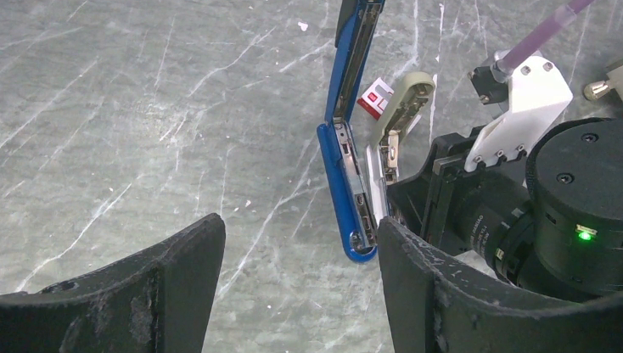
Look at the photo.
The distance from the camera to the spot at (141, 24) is 0.385 meters.
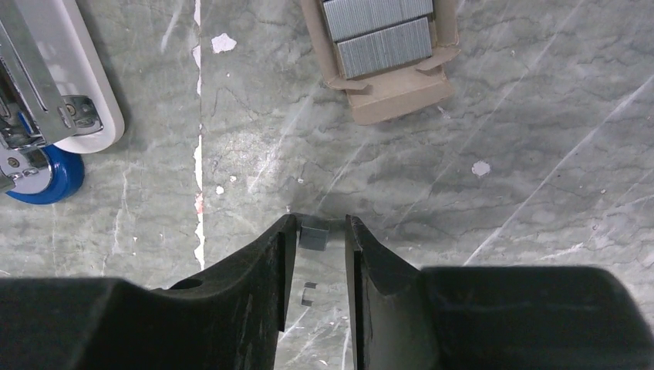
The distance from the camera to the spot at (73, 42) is 0.113 meters.
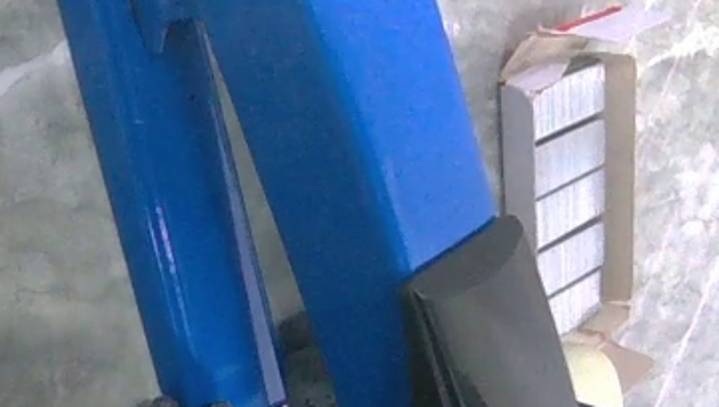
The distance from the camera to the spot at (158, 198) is 0.132 meters.
